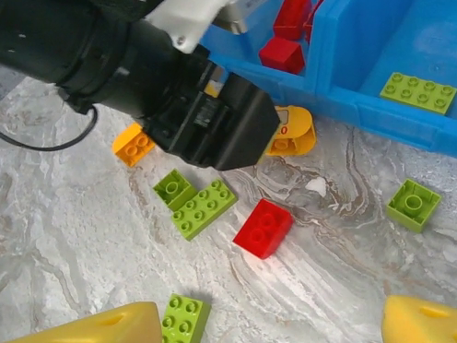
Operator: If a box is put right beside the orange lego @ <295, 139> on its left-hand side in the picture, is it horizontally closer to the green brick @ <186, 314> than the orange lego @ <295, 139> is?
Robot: yes
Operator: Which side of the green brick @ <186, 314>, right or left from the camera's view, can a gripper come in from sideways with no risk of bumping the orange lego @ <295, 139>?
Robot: left
